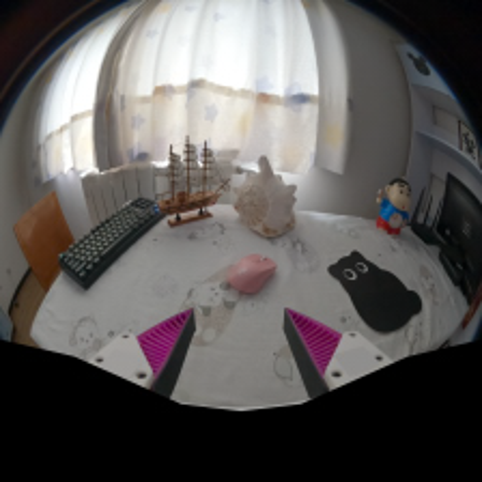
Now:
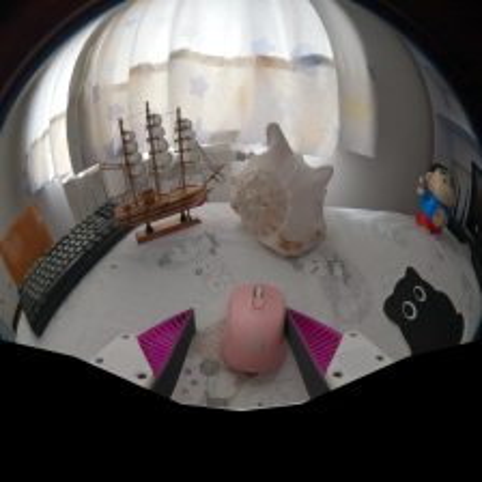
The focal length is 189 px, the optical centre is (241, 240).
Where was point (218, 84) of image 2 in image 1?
[225, 112]
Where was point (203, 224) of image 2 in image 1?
[214, 217]
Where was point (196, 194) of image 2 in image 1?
[211, 197]
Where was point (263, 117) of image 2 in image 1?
[258, 143]
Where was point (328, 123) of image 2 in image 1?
[305, 149]
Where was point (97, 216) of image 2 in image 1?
[135, 206]
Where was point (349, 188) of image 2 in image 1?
[323, 197]
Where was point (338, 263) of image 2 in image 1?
[300, 243]
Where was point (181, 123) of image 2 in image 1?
[207, 151]
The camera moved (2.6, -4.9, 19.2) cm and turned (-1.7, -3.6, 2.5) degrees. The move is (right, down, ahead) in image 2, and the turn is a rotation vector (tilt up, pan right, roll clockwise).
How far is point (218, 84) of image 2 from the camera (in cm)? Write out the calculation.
Match in image 1: (225, 112)
Lens distortion: too large to triangulate
Depth by eye ≈ 43.8 cm
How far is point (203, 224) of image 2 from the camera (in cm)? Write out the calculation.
Match in image 1: (214, 217)
Lens distortion: small
With the camera's turn undone = (214, 217) rotated by (1.7, 3.6, -2.5) degrees = (225, 212)
Disparity in x = 225 - 203 = 22 px
Pixels from centre = 225 - 241 = -16 px
Depth = (focal length × move right - pixels from centre × move ahead) / disparity = (189 × 2.6 - (-16) × 19.2) / 22 = (491.4 - (-307.2)) / 22 = 798.6 / 22 = 36.3 cm
